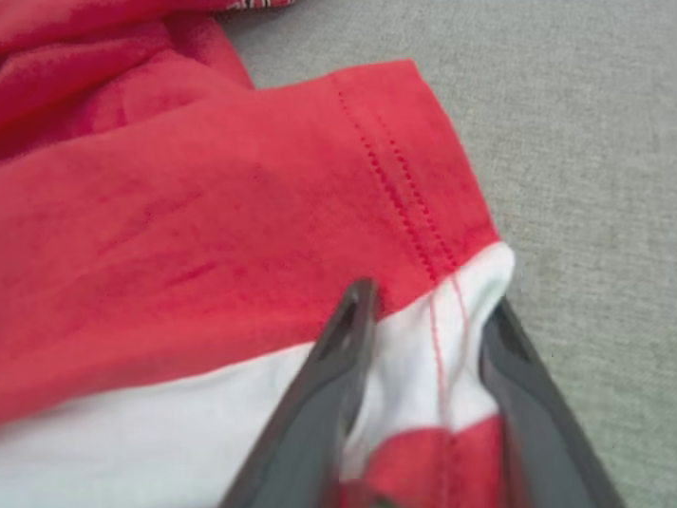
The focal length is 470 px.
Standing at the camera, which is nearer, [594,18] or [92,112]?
[92,112]

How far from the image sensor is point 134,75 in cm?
15.4

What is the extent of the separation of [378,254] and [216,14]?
0.465 ft

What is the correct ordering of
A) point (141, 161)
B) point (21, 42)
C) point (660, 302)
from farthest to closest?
point (21, 42) → point (141, 161) → point (660, 302)

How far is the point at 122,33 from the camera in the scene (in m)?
0.155

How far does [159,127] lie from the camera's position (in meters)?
0.120

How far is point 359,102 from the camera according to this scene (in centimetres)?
10.9

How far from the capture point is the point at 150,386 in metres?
0.105

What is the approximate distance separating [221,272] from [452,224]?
0.052 meters

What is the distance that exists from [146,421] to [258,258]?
0.130 ft

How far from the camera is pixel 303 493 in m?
0.065

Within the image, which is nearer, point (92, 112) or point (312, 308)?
point (312, 308)

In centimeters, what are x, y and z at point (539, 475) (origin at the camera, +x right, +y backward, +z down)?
(2.9, -6.2, 3.2)

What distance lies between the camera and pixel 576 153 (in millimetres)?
125

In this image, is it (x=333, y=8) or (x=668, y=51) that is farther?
(x=333, y=8)

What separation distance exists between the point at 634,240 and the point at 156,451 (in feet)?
0.384

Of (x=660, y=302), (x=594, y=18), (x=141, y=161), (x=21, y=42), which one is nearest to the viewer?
(x=660, y=302)

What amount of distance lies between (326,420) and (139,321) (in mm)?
54

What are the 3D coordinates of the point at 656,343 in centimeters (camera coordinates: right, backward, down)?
(6.9, -8.9, 1.9)

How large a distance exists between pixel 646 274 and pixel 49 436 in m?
0.134

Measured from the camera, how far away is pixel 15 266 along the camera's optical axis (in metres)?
0.112

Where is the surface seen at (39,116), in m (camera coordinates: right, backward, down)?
(-0.086, -0.151, -0.040)

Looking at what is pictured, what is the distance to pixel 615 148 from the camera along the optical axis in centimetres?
12.5
